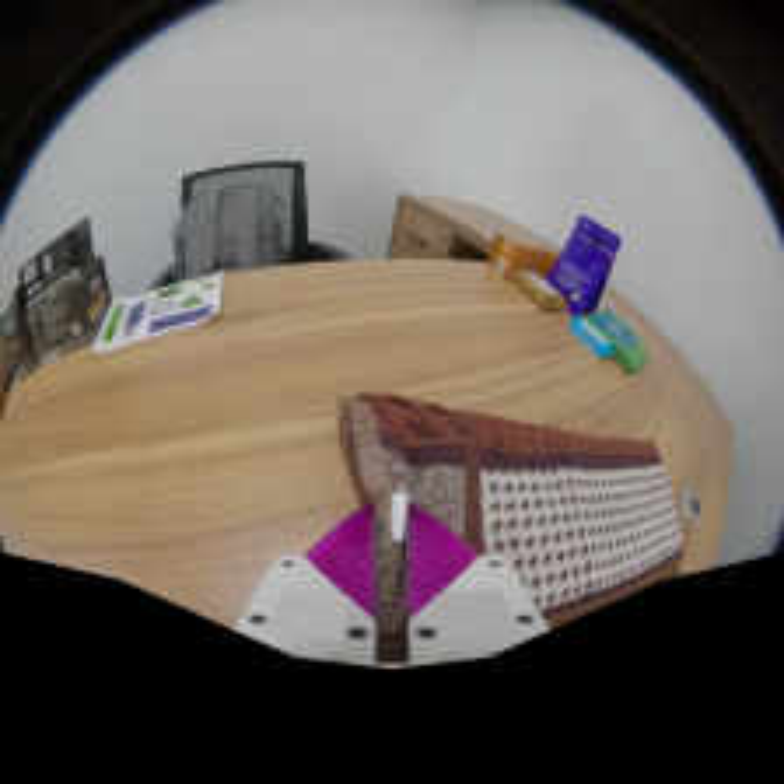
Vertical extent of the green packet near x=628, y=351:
3.2 cm
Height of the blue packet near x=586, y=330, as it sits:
2.2 cm
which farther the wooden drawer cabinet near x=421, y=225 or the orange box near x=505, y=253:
The wooden drawer cabinet
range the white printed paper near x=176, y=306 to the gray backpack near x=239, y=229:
46.2 cm
